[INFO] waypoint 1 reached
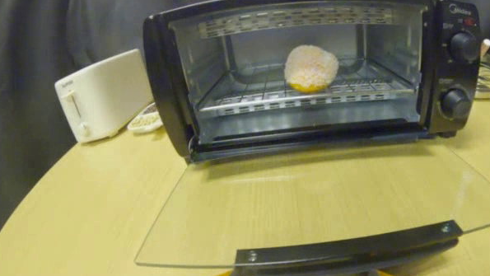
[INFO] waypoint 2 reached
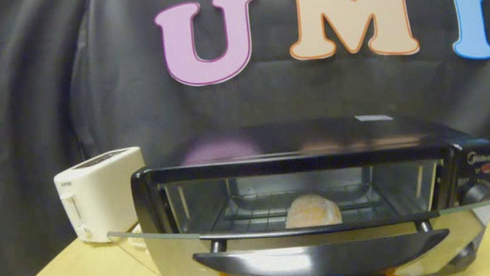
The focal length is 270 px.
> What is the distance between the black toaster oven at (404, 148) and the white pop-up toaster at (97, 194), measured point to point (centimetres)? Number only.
49
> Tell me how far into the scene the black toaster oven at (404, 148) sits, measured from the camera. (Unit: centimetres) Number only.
18
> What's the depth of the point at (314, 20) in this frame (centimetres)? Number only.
64
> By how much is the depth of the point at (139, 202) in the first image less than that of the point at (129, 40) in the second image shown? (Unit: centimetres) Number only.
47
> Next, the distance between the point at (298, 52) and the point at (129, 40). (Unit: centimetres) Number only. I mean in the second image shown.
53
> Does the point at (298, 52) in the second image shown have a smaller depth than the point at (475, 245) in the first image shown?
Nope.
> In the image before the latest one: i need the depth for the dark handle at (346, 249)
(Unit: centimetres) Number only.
14
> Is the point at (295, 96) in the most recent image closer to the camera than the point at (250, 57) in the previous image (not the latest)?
Nope.
